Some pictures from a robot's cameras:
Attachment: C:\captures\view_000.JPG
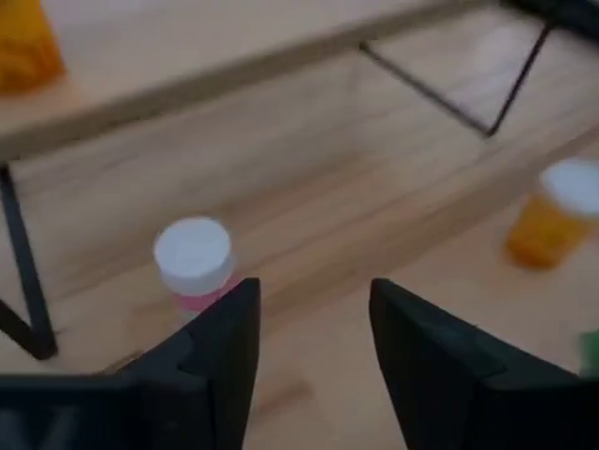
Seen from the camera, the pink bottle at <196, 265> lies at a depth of 19.9 cm.
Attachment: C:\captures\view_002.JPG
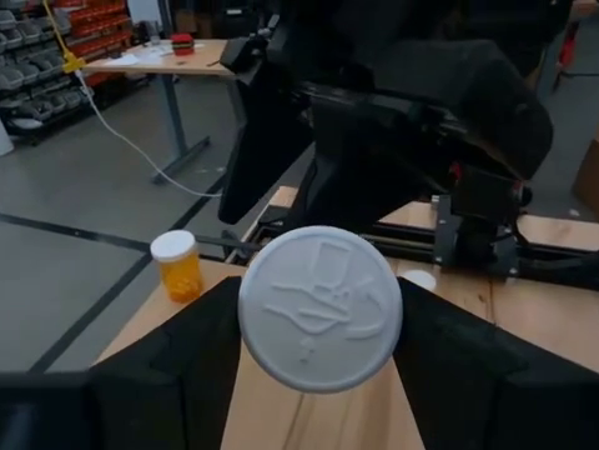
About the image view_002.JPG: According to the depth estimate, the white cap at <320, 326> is 8.8 cm from the camera.
